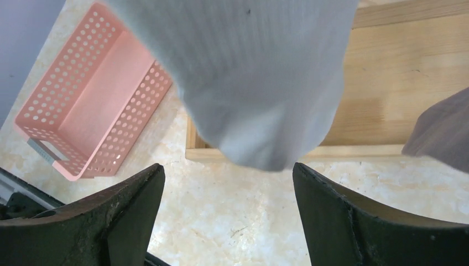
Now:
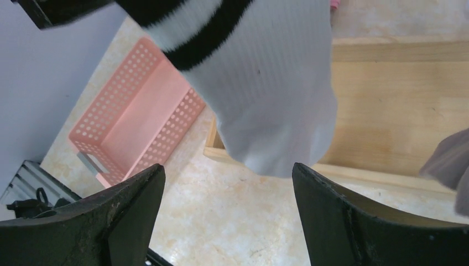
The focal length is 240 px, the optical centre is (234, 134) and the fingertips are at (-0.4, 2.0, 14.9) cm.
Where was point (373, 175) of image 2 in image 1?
[366, 149]
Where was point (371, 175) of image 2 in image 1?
[363, 149]
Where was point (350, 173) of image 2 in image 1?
[343, 151]
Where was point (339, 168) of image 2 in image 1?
[329, 148]
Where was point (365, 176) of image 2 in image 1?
[357, 152]
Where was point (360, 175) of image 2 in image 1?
[353, 152]
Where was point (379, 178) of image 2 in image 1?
[371, 152]
